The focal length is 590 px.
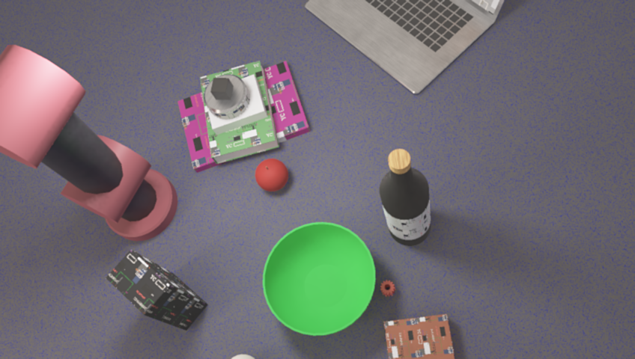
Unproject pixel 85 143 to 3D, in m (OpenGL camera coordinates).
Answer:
(-0.340, 0.053, -0.871)

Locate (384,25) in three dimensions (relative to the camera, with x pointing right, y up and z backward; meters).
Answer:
(0.140, 0.323, -1.242)

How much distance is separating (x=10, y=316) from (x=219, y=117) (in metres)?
0.57

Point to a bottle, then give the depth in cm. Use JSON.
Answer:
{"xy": [405, 200], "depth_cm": 88.1}

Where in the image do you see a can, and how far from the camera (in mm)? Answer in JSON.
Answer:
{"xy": [231, 105], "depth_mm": 1118}

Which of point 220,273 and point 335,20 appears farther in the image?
point 335,20

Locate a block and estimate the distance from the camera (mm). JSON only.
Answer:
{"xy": [222, 88], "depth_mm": 1100}

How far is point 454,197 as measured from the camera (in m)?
1.09

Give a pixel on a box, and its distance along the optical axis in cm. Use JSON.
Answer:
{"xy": [156, 291], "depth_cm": 94.2}

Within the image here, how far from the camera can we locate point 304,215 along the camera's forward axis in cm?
112.9

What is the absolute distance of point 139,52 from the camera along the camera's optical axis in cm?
135.4

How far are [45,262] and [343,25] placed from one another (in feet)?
2.57

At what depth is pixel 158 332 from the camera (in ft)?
3.60

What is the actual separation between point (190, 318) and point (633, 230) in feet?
2.57

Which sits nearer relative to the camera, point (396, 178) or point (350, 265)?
point (396, 178)

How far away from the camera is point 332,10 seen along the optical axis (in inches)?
50.46

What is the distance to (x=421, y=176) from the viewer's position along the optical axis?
0.90 meters

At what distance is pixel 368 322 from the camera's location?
1.03m

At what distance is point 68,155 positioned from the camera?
849 mm

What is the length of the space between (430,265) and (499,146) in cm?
26.1

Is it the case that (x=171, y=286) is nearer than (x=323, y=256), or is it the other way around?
(x=171, y=286)
